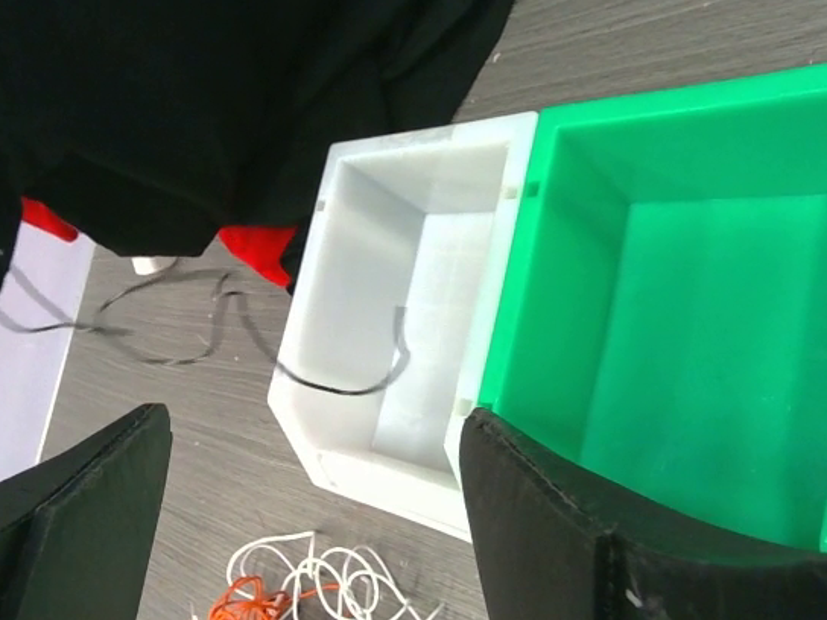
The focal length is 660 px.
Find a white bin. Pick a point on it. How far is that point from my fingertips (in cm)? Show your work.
Where the fingertips would meet: at (310, 422), depth ≈ 14.9 cm
White bin: at (418, 196), depth ≈ 36.9 cm
Forward = object depth − fingertip depth = 36.9 − 14.9 = 22.0 cm
Right of the fingertips ≈ 5.6 cm
Down from the fingertips ≈ -10.0 cm
Total distance = √(forward² + right² + down²) = √(22.0² + 5.6² + (-10.0)²) = 24.8 cm
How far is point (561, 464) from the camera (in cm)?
10.5
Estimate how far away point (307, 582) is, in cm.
39.3
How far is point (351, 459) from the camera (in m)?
0.336
